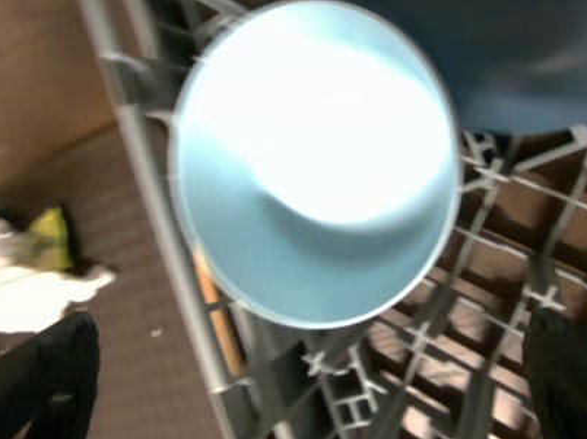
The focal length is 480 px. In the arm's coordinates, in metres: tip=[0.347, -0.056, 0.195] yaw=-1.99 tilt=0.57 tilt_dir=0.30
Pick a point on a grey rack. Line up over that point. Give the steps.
Grey rack: at (377, 381)
Going straight down, the gripper lands at: (452, 234)
Error right in the image ≈ -0.043 m
Error up in the image ≈ -0.093 m
Image right, in the arm's axes = (cos(yaw), sin(yaw)) = (cos(-1.99), sin(-1.99)) = (-0.407, -0.913)
Image up, in the arm's axes = (-sin(yaw), cos(yaw)) = (0.913, -0.407)
Move = error right · image right + error up · image up = -0.043 · (-0.407, -0.913) + (-0.093) · (0.913, -0.407) = (-0.067, 0.077) m
Goal = tip + move = (0.347, -0.056) + (-0.067, 0.077) = (0.280, 0.021) m
Distance to move = √((-0.067)² + 0.077²) = 0.102 m
Already lined up (within 0.02 m)? 0.102 ≥ 0.02, so no
